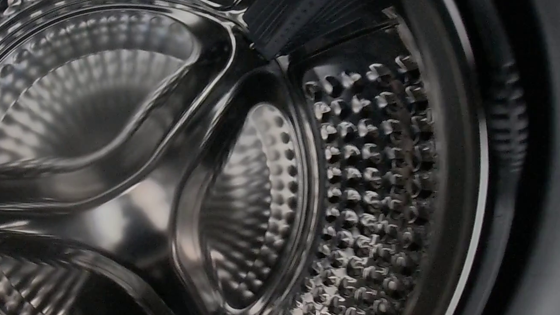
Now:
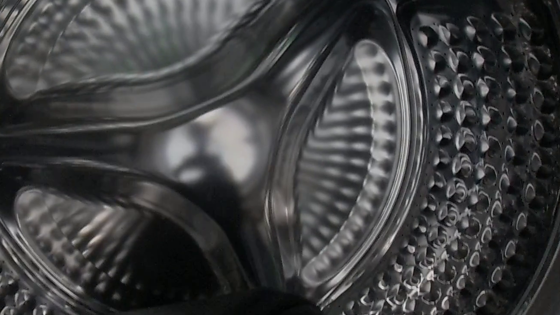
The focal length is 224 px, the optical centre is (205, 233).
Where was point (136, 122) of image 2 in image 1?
[69, 202]
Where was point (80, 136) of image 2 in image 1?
[25, 210]
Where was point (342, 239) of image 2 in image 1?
[258, 269]
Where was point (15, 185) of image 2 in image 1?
out of view
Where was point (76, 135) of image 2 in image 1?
[21, 209]
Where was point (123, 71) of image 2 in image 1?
[55, 157]
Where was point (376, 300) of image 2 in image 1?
out of view
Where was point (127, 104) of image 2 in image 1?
[60, 185]
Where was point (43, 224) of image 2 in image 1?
out of view
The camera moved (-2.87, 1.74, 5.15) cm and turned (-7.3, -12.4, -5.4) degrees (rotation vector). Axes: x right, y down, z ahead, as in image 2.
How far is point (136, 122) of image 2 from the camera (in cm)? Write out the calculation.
Same point in image 1: (69, 202)
Lens distortion: too large to triangulate
Depth by eye ≈ 15.8 cm
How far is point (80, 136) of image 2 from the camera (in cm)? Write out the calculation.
Same point in image 1: (25, 210)
Lens distortion: too large to triangulate
Depth by eye ≈ 16.4 cm
